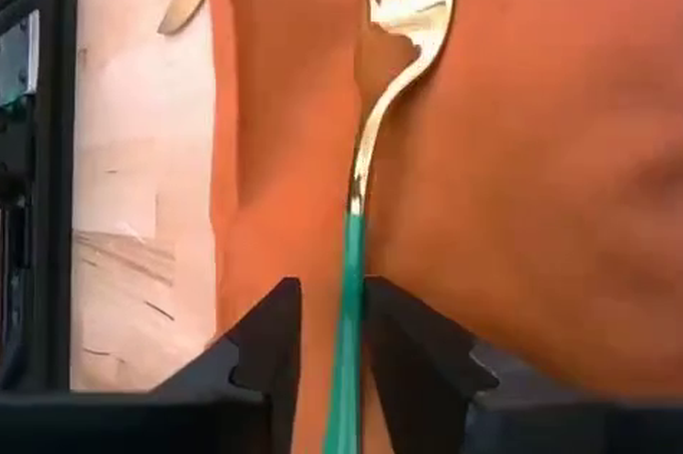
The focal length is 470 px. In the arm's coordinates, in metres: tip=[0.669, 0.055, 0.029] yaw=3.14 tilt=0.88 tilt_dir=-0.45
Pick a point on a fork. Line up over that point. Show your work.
Fork: at (378, 82)
Going straight down, the gripper lands at: (352, 289)
Gap right in the image ~ 0.003 m
Gap up in the image ~ 0.051 m
Image right, in the arm's axes = (cos(yaw), sin(yaw)) = (cos(3.14), sin(3.14)) = (-1.000, 0.002)
Image up, in the arm's axes = (-sin(yaw), cos(yaw)) = (-0.002, -1.000)
Move = gap right * image right + gap up * image up = 0.003 * (-1.000, 0.002) + 0.051 * (-0.002, -1.000) = (-0.003, -0.051) m
Target = tip + move = (0.669, 0.055) + (-0.003, -0.051) = (0.666, 0.004) m
Distance to move = sqrt((-0.003)**2 + (-0.051)**2) = 0.051 m
Lined up before moving (within 0.02 m)? 0.051 >= 0.02, so no
